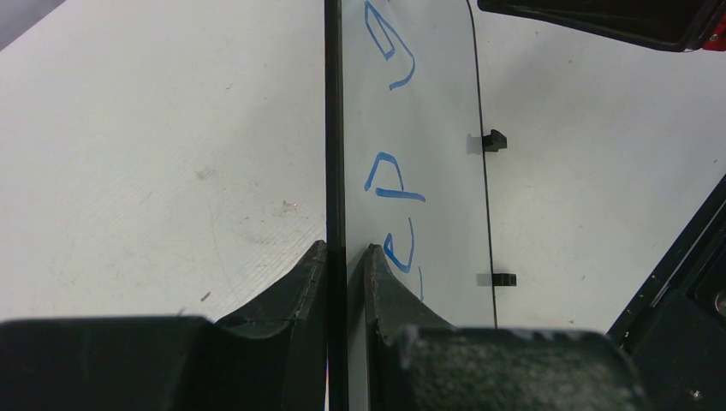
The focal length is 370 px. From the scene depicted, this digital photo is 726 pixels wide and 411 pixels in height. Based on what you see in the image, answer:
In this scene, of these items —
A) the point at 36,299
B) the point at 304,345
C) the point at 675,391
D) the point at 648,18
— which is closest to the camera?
the point at 304,345

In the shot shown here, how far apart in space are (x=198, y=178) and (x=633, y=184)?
497 mm

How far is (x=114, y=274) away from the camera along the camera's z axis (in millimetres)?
377

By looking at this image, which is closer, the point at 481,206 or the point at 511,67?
the point at 481,206

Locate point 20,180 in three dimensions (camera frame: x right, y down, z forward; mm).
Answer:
(-356, -32, 383)

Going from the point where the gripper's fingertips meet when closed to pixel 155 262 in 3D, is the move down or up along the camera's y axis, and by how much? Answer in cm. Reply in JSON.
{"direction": "down", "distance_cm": 3.7}

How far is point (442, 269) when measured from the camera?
0.786ft

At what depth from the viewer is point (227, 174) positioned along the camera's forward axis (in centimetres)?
40.0

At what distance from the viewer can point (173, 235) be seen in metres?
0.39

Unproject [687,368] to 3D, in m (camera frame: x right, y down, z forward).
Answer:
(0.357, 0.173, 0.400)

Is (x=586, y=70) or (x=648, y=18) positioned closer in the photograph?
(x=648, y=18)

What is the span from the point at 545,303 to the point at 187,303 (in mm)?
382

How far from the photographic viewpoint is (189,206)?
15.43 inches

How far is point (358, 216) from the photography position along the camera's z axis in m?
0.14

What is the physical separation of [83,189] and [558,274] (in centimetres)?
52.1

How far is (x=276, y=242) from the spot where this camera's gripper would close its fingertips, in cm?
25.9

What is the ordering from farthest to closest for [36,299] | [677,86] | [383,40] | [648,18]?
1. [677,86]
2. [36,299]
3. [383,40]
4. [648,18]

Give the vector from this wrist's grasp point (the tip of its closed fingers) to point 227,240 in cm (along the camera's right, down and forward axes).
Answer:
(-13.6, 1.5, 24.1)

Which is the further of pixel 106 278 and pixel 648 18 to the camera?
pixel 106 278

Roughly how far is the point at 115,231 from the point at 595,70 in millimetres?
580

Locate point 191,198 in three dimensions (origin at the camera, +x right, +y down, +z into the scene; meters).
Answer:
(-0.181, -0.013, 0.394)

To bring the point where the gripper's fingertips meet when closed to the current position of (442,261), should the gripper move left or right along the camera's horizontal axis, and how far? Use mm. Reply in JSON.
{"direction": "right", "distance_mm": 58}

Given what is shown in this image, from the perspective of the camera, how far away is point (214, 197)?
39.5 centimetres

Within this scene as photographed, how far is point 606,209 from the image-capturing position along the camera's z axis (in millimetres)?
423

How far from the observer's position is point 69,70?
0.40m

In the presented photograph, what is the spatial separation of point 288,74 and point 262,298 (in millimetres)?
380

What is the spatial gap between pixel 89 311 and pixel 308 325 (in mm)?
399
